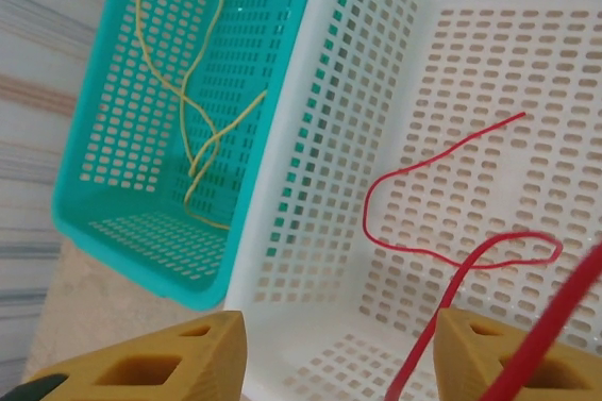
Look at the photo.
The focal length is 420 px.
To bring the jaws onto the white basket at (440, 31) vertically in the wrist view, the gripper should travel 3 cm up.
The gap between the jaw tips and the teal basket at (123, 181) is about 43 cm.
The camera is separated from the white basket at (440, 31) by 33 cm.
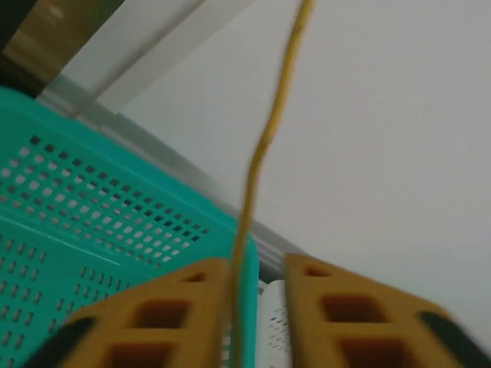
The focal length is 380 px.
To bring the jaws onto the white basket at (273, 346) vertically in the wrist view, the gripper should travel 33 cm down.
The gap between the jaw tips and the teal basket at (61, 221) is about 27 cm.
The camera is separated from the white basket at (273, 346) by 43 cm.
